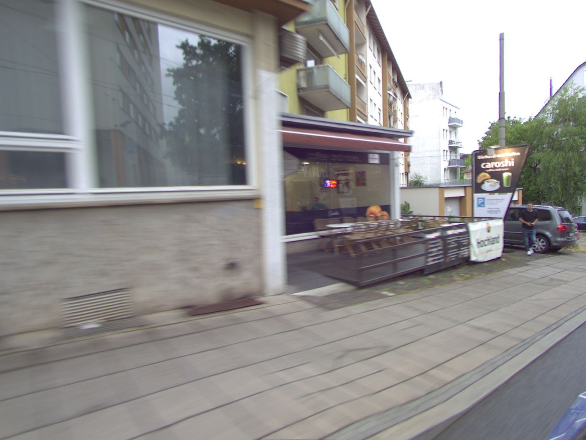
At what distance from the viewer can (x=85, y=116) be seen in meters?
4.56

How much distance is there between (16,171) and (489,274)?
29.1ft

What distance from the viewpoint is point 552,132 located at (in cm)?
3287

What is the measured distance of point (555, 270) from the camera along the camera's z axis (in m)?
9.20

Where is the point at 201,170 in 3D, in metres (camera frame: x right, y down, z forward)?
(-1.40, -0.73, 5.58)

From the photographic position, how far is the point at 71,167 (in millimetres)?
4257

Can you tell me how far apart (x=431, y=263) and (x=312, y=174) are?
8430mm

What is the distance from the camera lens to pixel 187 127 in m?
5.38

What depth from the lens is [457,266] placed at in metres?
8.40

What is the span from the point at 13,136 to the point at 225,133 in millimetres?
3000

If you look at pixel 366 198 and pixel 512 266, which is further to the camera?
pixel 366 198

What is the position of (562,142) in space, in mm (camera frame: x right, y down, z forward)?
(24073, -6641, 32003)

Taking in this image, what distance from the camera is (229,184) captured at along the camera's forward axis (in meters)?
5.96

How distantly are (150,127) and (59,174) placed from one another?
4.18ft

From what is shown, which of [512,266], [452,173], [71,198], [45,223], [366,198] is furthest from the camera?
[452,173]

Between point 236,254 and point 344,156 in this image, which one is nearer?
point 236,254

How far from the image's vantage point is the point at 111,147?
4.78 m

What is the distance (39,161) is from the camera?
4316mm

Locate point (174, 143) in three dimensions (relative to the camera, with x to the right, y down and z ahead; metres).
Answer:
(-1.70, -1.06, 5.24)

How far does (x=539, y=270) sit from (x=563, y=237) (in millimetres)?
4505

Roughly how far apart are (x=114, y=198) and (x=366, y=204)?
9859 mm

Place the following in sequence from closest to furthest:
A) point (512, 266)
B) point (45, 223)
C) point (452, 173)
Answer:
point (45, 223) < point (512, 266) < point (452, 173)

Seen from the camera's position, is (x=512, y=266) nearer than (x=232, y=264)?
No
